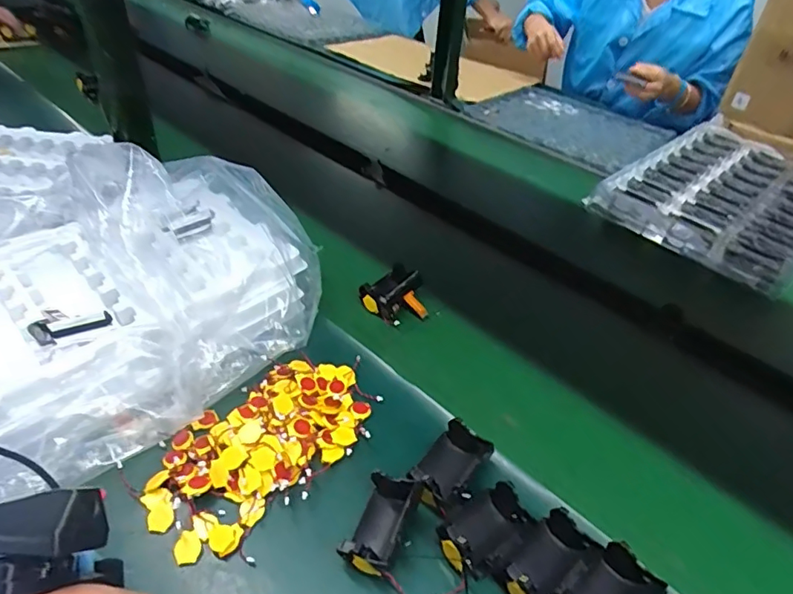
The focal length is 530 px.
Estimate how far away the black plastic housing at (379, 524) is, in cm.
42.3
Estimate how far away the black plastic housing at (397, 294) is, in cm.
66.0
